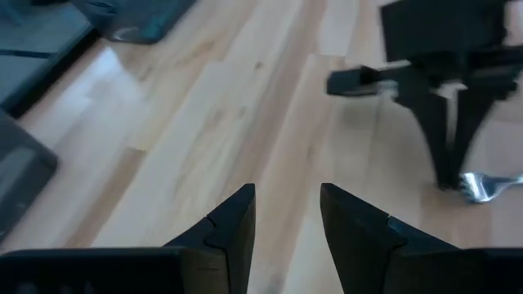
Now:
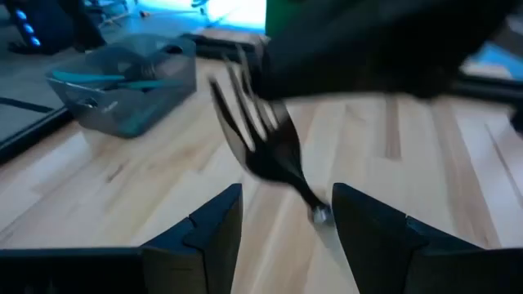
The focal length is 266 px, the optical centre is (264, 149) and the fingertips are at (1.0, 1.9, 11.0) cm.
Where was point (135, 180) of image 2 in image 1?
[165, 76]
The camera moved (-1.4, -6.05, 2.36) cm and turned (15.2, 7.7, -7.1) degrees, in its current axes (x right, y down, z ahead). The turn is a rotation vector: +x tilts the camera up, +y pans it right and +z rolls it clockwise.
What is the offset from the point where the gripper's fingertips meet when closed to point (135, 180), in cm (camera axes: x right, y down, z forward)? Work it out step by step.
Match in image 1: (165, 76)
Lens distortion: small
Without the rotation = (165, 76) rotated by (-15.2, -7.7, 7.1) degrees = (133, 132)
Shift in y = 132 − 180 = -48 px
Pixels from centre = 132 − 149 = -17 px
Depth = (focal length × move down − pixels from centre × move ahead) / shift = (266 × (-6.05) − (-17) × 2.36) / (-48) = (-1609.3 − (-40.12)) / (-48) = -1569.18 / (-48) = 32.7 cm
Right of the camera ≈ -16.0 cm
Down from the camera ≈ 3.9 cm
Offset = (right, down, depth) − fingertips = (-16.0, 3.9, 32.7) − (1.0, 1.9, 11.0) = (-17.0, 2.0, 21.7) cm
If I closed now, would that point be between the fingertips? no
